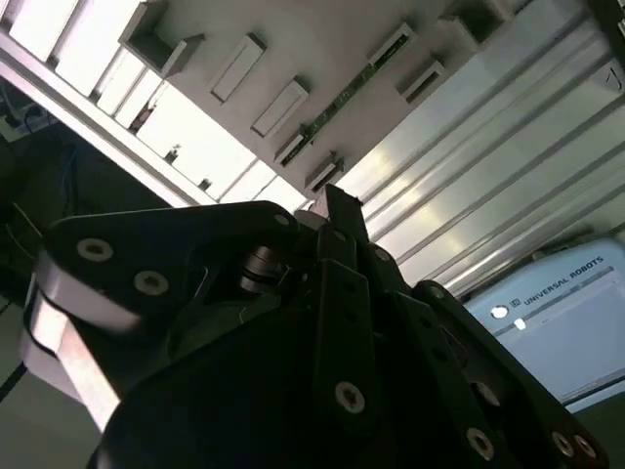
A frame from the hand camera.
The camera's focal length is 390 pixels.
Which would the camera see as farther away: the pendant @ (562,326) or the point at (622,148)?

The pendant @ (562,326).

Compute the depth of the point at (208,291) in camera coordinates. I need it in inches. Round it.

4 inches.

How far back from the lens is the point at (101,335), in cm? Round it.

7 centimetres.

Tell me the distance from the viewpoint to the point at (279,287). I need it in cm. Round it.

12 centimetres.

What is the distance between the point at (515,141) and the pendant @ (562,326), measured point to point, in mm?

210 millimetres.

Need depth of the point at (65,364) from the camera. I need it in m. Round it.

0.08 metres.

